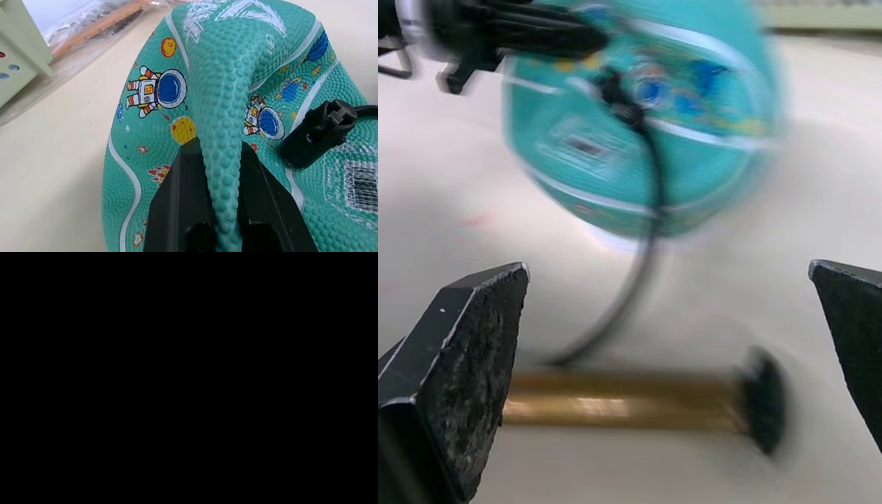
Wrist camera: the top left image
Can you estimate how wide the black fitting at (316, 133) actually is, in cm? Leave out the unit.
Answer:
1.8
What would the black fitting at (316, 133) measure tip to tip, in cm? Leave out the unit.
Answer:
3.8
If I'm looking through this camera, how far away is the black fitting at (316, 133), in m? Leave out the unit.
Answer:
0.113
